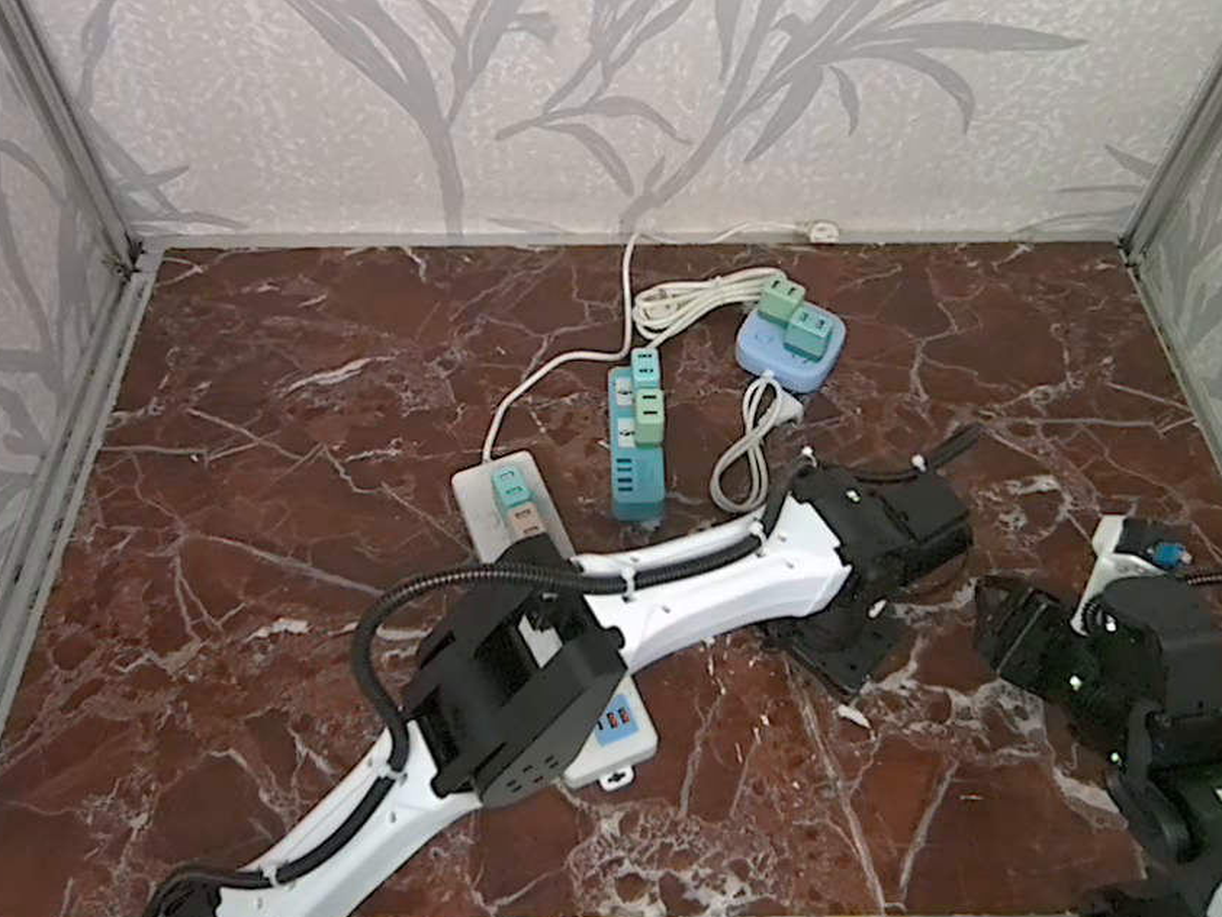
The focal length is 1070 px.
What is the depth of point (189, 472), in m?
1.059
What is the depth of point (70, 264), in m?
1.203
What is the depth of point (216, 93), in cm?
113.5
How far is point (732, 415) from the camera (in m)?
1.089
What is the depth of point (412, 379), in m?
1.127
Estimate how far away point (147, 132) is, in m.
1.168
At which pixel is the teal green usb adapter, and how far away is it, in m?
(807, 330), 1.075 m
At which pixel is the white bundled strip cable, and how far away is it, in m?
(659, 306), 1.154 m
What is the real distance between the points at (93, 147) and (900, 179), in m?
0.906
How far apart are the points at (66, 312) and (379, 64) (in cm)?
45.3
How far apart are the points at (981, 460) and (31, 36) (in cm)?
102.6
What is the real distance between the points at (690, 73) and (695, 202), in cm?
18.1
